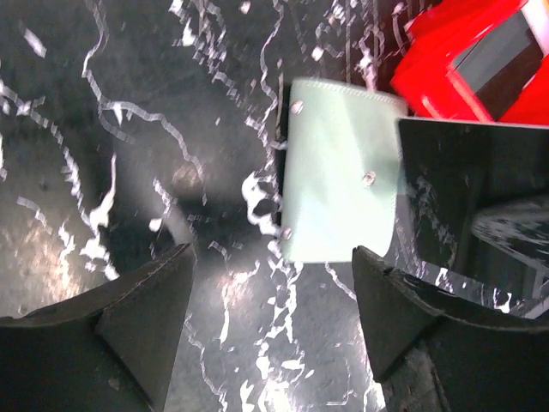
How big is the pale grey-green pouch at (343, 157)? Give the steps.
Real size: about 10.4 cm
Edge pixels: (335, 261), (350, 86)
Apparent size = sqrt((350 - 335)^2 + (261 - 86)^2) = 176 px
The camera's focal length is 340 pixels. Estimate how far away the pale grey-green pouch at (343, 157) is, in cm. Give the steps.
Distance from the camera = focal length * real size / apparent size = 340 * 10.4 / 176 = 20.1 cm
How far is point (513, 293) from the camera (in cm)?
14.3
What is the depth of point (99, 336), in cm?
7.0
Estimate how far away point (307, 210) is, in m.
0.192
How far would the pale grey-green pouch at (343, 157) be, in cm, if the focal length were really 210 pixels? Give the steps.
Distance from the camera = focal length * real size / apparent size = 210 * 10.4 / 176 = 12.4 cm
